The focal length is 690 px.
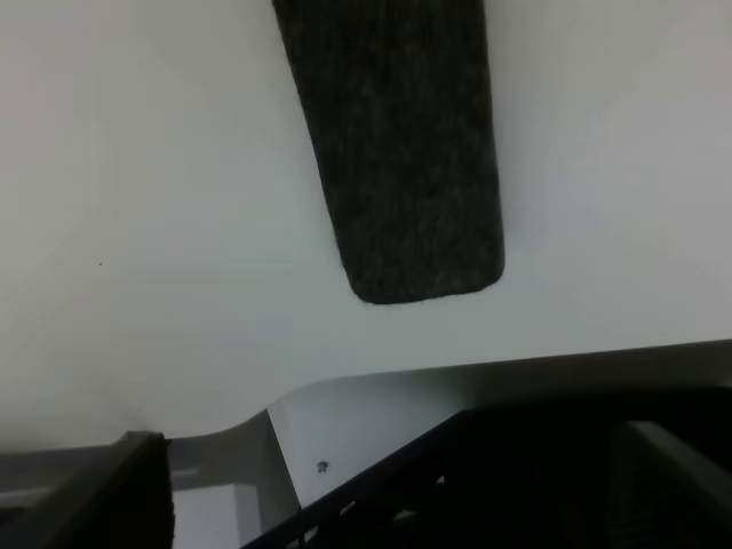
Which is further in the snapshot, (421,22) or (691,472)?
(421,22)

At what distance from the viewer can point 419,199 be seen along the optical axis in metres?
0.178

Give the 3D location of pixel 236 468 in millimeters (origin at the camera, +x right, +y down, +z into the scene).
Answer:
(-54, 75, 276)

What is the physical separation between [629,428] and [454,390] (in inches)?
5.63

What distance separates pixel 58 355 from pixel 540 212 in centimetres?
16.5

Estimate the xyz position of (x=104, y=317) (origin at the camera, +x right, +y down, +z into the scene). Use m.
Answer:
(-0.087, 0.013, 0.228)

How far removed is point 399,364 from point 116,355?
0.317 feet

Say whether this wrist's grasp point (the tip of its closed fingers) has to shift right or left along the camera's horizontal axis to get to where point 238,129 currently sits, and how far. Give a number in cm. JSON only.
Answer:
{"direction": "left", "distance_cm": 4.0}

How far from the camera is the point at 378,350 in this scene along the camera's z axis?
9.24 inches

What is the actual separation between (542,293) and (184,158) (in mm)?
116

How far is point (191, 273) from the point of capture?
0.218 m

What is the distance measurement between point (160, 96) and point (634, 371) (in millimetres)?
183

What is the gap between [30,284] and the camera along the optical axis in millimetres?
219

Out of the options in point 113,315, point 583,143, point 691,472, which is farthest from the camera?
point 113,315

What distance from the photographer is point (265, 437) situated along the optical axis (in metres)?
0.268

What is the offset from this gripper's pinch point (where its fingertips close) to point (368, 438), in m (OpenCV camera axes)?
(-0.005, 0.033, 0.148)

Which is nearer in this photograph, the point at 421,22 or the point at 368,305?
the point at 421,22

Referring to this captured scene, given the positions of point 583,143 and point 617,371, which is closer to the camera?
point 583,143

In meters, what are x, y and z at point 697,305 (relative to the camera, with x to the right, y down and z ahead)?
(0.104, 0.009, 0.224)

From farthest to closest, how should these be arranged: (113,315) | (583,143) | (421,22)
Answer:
(113,315)
(583,143)
(421,22)

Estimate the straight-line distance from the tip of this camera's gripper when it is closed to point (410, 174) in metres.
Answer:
0.075

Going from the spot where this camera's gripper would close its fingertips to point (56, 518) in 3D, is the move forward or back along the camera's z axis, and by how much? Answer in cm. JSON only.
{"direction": "back", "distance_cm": 3.4}

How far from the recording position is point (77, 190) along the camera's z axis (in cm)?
20.1

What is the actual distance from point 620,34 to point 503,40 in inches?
1.13

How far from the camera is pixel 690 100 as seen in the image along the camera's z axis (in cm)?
18.2

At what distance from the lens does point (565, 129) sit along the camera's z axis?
187 mm

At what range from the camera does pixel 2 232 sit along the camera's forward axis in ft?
0.682
